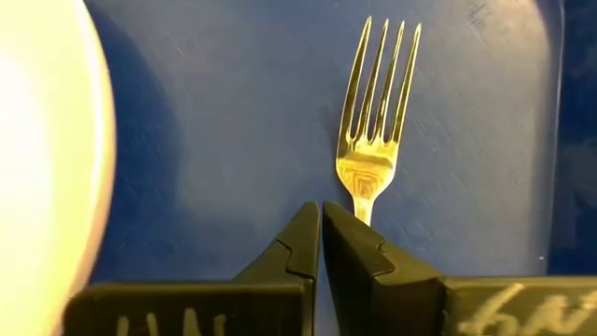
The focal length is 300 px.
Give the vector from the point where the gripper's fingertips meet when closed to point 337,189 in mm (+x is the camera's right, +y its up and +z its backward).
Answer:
(5, 10, -11)

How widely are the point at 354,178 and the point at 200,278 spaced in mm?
71

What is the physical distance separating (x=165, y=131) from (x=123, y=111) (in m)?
0.020

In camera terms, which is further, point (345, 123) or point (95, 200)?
point (345, 123)

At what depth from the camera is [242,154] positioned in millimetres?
123

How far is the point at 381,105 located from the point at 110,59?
115 millimetres

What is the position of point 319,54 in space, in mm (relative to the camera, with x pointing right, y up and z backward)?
(9, 48, -128)

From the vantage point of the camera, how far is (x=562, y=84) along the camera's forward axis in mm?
123

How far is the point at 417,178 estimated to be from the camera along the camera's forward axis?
0.399 feet

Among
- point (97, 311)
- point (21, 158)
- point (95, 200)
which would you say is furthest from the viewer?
point (21, 158)

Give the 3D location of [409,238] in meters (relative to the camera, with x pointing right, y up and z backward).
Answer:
(0.044, -0.028, -0.119)

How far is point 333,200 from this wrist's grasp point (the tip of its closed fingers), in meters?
0.013

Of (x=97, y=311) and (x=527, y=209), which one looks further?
(x=527, y=209)

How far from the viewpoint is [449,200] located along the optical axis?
0.121 metres

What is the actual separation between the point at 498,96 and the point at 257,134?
100mm

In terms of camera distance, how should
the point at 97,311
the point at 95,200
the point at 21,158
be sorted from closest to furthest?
the point at 97,311
the point at 95,200
the point at 21,158

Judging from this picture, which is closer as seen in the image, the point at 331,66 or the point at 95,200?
the point at 95,200

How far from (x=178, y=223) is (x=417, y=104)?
0.353 feet

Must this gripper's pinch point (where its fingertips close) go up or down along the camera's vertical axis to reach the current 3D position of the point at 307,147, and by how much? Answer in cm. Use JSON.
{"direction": "up", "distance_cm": 2.7}

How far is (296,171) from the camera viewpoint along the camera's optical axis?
122mm

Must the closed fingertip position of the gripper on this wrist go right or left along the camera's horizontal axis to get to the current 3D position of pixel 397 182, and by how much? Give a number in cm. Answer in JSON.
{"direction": "right", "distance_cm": 3.0}

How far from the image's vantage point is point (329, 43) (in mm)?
128

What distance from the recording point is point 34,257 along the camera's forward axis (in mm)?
112

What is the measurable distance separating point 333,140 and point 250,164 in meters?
0.035

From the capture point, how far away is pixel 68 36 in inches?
3.99

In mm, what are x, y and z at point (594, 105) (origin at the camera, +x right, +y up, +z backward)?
(114, 24, -115)

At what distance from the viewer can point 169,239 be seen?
0.120 metres
